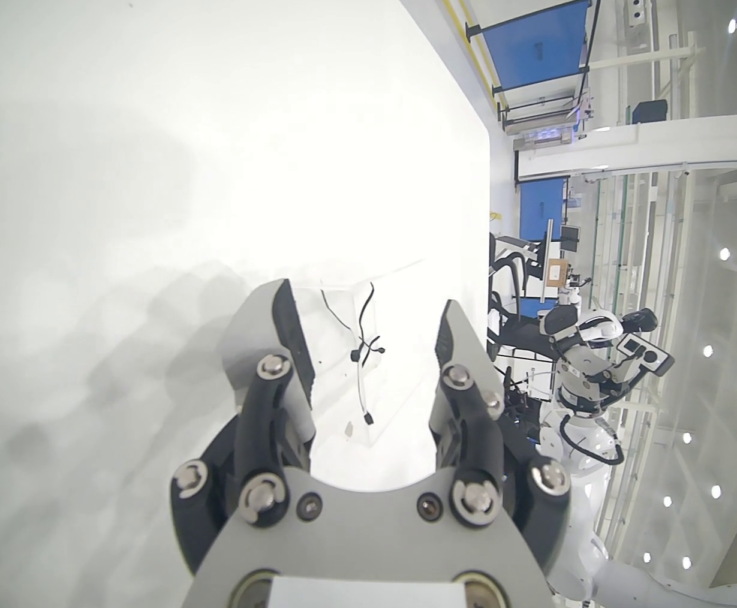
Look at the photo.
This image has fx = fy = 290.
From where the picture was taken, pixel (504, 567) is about 5 cm away.
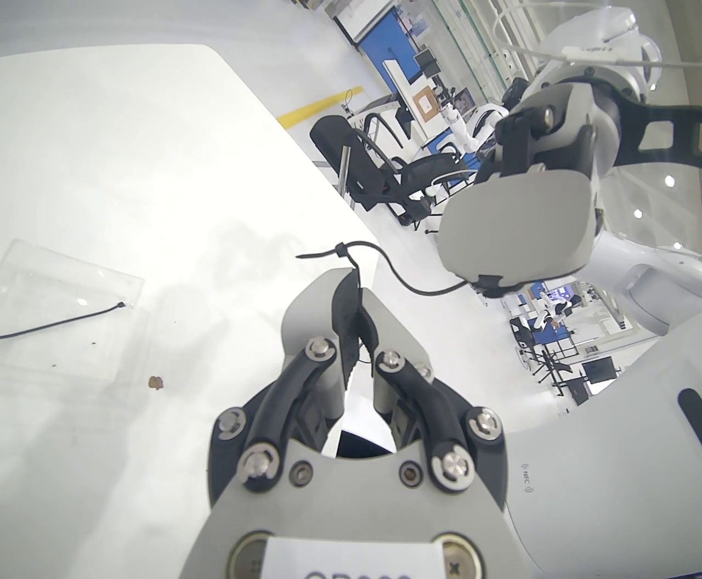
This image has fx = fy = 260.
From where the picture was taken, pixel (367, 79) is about 414 cm away.
